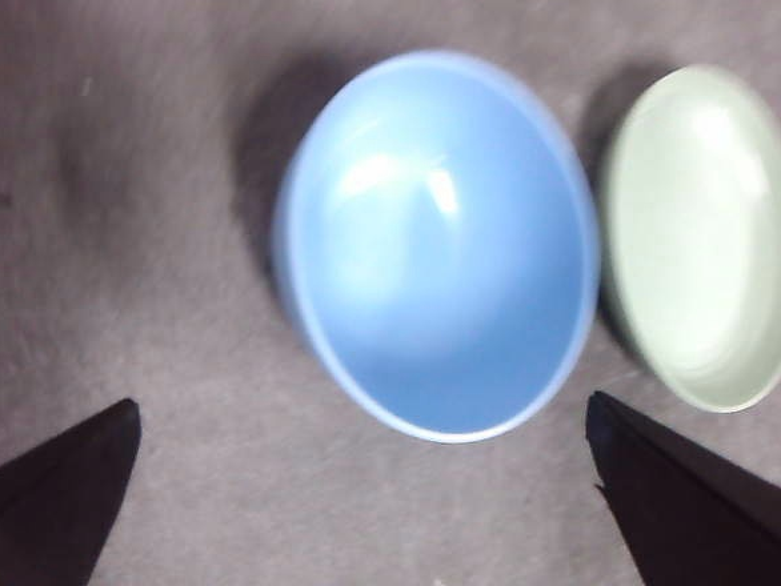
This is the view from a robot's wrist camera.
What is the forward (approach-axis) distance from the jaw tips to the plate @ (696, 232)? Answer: 25.7 cm
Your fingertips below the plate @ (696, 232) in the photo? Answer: yes
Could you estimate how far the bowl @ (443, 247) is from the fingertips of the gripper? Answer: 15.4 cm
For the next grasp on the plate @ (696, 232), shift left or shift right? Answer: right
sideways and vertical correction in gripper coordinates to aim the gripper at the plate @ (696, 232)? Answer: right by 20.4 cm and down by 4.1 cm
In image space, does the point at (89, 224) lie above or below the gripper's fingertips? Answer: above
